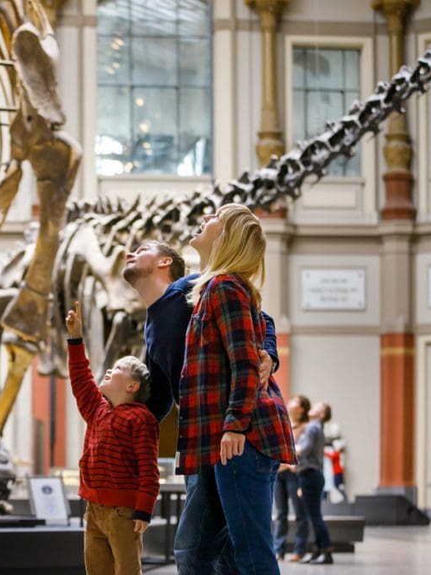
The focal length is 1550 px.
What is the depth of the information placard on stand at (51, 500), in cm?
1049.2
